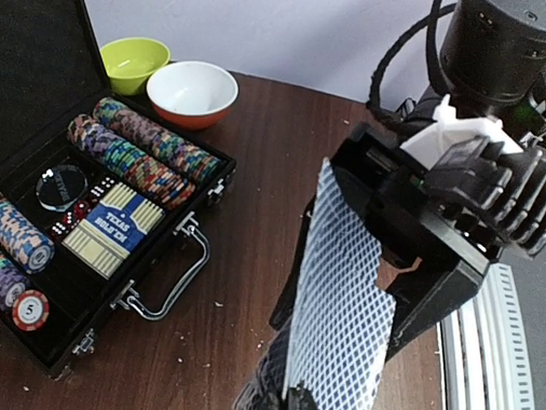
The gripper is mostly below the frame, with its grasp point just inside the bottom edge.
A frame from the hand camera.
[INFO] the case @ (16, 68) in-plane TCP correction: 0.30 meters to the left / 0.11 meters up.
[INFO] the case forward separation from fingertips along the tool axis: 0.28 meters.
